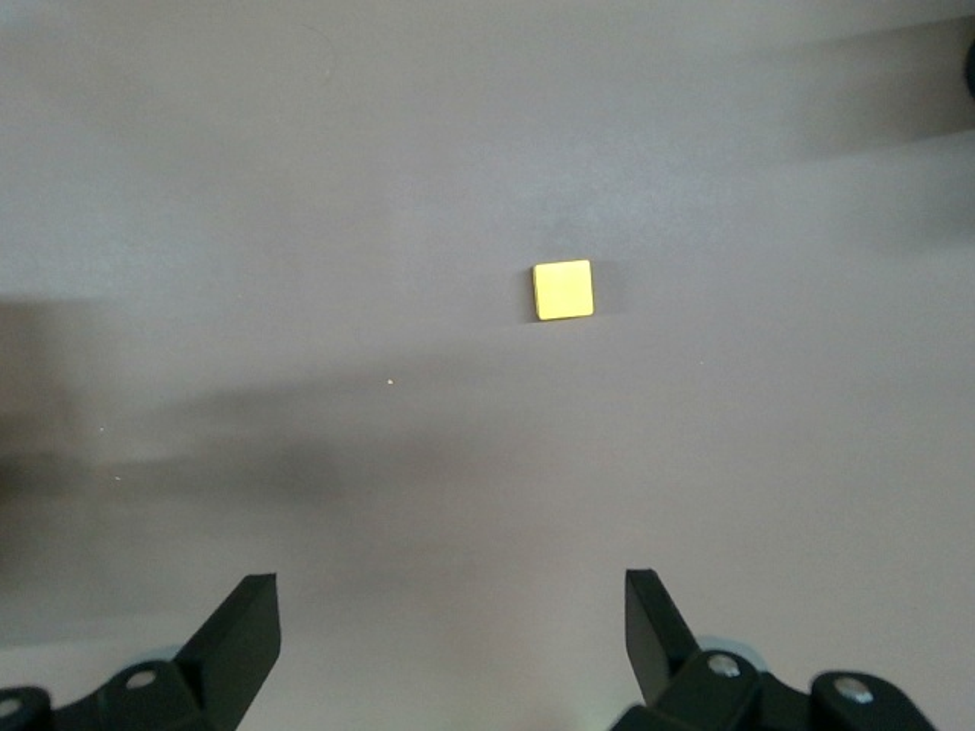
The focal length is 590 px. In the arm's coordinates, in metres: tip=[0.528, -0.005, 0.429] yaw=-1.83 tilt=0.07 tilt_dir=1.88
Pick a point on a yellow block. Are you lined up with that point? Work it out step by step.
Yellow block: at (564, 282)
Going straight down, the gripper lands at: (500, 363)
Error right in the picture ≈ 0.060 m
Error up in the picture ≈ 0.079 m
Picture right, in the arm's axes = (cos(yaw), sin(yaw)) = (cos(-1.83), sin(-1.83)) = (-0.256, -0.967)
Picture up, in the arm's axes = (-sin(yaw), cos(yaw)) = (0.967, -0.256)
Move = error right × picture right + error up × picture up = 0.060 × (-0.256, -0.967) + 0.079 × (0.967, -0.256) = (0.061, -0.078) m
New position = tip + move = (0.528, -0.005) + (0.061, -0.078) = (0.589, -0.083) m
Length of the move = √(0.061² + (-0.078)²) = 0.099 m
Lined up (within 0.02 m)? 0.099 ≥ 0.02, so no
